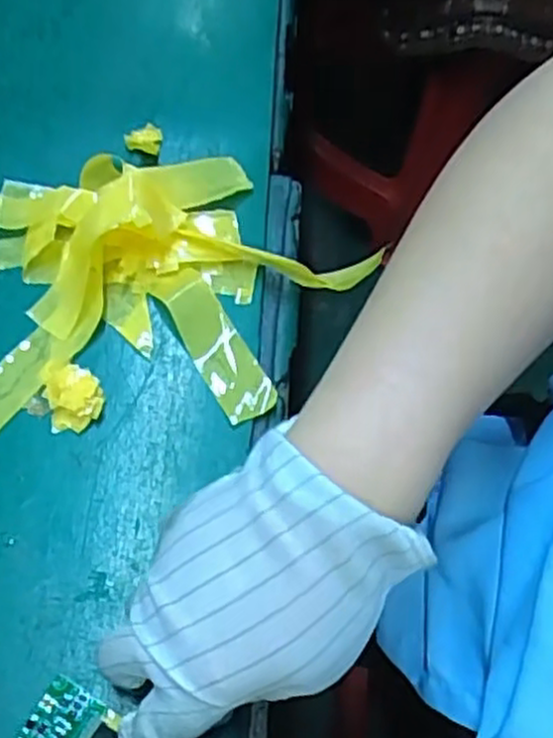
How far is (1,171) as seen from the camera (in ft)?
1.466

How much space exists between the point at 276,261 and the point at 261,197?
2.09 inches

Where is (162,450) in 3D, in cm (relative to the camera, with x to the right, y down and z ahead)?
(-5.7, 4.1, 36.9)

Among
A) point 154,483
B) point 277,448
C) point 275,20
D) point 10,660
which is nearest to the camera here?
point 277,448

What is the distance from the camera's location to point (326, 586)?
254mm

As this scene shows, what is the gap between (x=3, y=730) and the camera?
0.965 feet

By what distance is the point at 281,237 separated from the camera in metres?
0.437

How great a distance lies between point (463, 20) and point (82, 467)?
802 mm

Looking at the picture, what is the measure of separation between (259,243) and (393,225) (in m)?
0.870

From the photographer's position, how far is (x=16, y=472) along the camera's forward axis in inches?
13.97

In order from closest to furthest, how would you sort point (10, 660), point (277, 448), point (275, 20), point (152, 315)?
point (277, 448), point (10, 660), point (152, 315), point (275, 20)

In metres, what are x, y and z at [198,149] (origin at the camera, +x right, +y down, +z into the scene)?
(-0.048, -0.127, 0.466)

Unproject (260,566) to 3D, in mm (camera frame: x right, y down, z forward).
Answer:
(-6, 68, 257)

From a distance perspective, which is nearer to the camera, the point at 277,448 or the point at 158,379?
the point at 277,448

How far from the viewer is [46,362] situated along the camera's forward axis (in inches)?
15.14

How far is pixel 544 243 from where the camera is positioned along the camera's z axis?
29.2 cm

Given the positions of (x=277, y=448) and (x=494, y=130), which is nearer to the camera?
(x=277, y=448)

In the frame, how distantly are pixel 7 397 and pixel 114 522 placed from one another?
86mm

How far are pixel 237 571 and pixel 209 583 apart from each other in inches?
0.47

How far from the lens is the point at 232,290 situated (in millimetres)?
416

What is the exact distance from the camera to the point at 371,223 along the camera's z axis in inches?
49.70

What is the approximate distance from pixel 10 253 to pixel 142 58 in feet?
0.572

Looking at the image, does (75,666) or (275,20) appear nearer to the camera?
(75,666)
